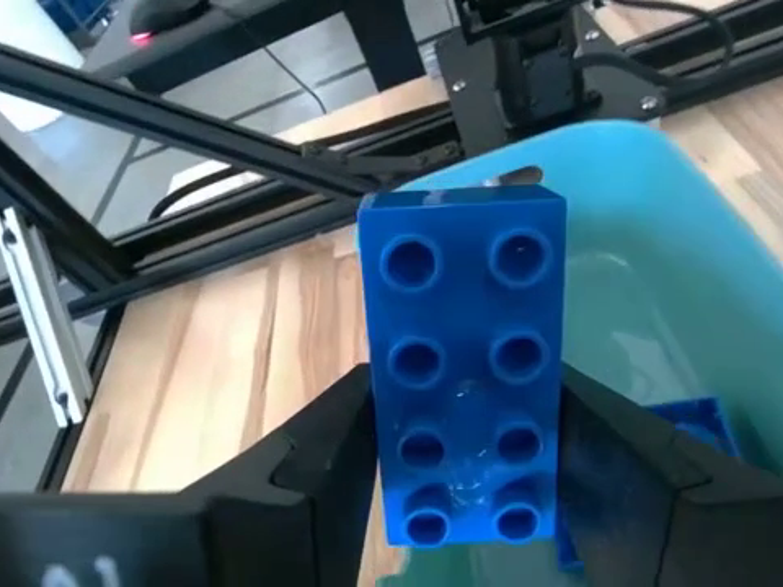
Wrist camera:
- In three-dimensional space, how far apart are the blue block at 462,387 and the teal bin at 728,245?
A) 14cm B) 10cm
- A
